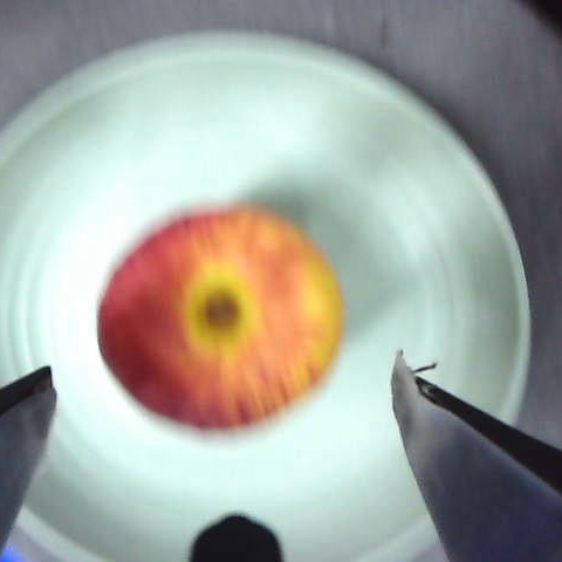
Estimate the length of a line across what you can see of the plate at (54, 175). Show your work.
Actual size ≈ 18.1 cm
Edge pixels: (231, 33), (231, 513)
Size in pixels = 513 − 33 = 480 px
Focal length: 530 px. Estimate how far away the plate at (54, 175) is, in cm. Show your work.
Depth = focal length × actual size / size in pixels = 530 × 18.1 / 480 = 20.0 cm
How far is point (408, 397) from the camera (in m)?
0.124
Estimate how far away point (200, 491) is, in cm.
20.7
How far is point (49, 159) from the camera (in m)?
0.194
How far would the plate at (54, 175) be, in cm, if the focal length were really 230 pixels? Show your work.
Depth = focal length × actual size / size in pixels = 230 × 18.1 / 480 = 8.7 cm
